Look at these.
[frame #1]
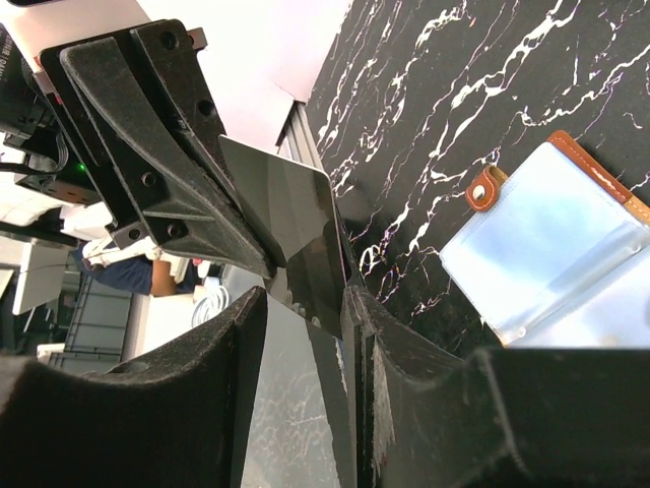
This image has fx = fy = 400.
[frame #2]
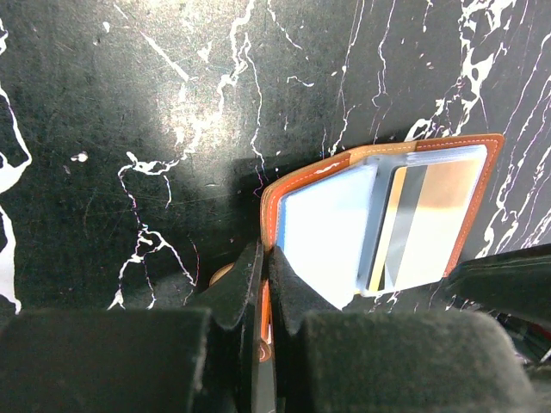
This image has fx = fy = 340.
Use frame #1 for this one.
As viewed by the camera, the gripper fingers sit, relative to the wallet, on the left.
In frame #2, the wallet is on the right.
